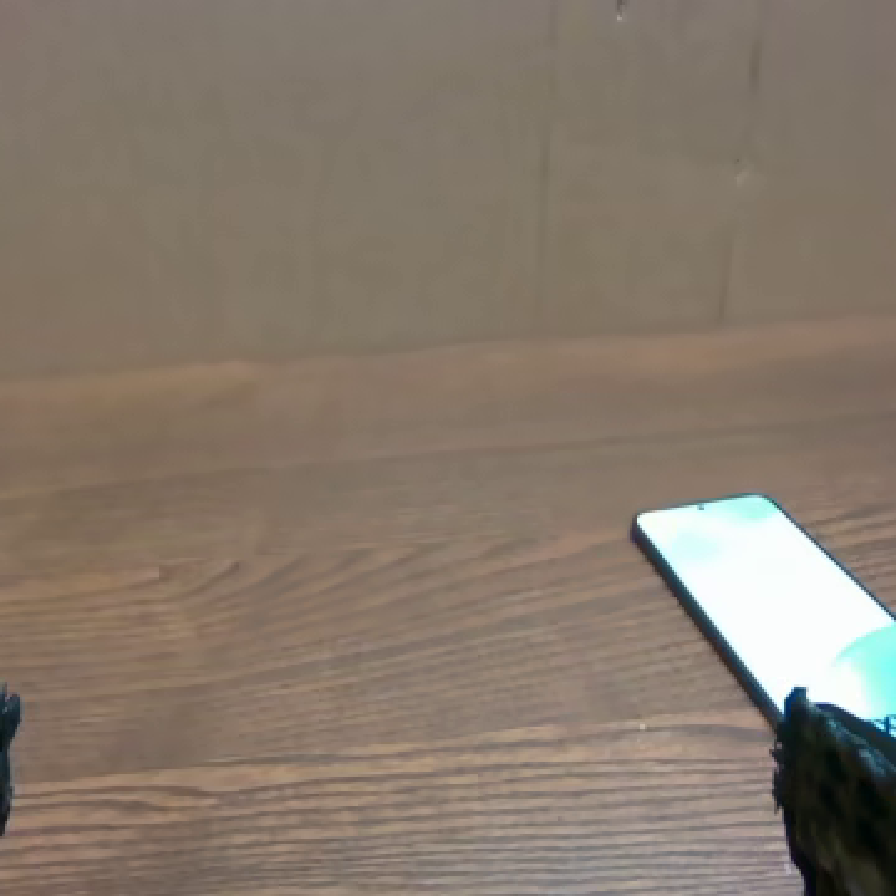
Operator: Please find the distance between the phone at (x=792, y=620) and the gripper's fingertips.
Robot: Approx. 29.5 cm
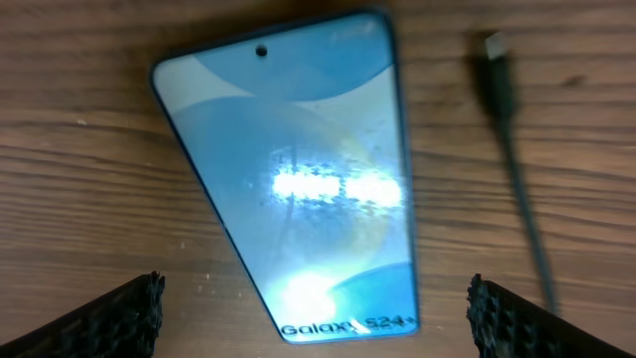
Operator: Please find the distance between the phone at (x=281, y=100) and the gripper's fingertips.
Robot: Approx. 5.8 cm
